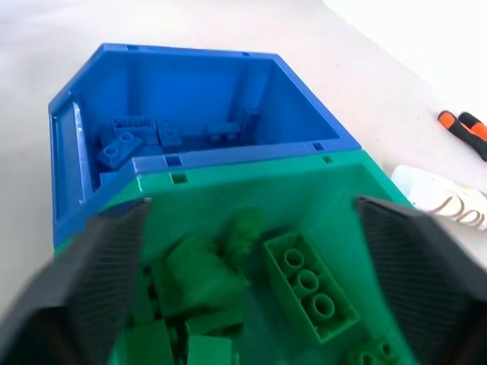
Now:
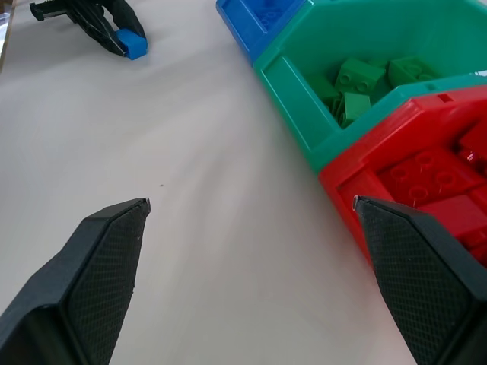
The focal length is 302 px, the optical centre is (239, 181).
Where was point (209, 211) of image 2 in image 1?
out of view
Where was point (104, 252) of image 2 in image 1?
on the gripper
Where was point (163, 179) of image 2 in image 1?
out of view
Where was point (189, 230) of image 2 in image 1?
out of view
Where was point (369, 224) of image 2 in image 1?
on the gripper
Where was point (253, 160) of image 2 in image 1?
out of view
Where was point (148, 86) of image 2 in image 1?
out of view
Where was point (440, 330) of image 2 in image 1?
on the gripper
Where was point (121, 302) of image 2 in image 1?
on the gripper
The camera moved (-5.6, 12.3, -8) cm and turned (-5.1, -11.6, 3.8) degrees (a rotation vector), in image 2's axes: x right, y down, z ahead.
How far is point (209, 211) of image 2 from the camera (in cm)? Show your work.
Same point in image 1: out of view, so can't triangulate
Depth by eye ≈ 20.3 cm
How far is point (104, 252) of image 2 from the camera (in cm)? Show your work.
Same point in image 1: it moves with the camera, so can't triangulate
Depth by eye ≈ 6.8 cm
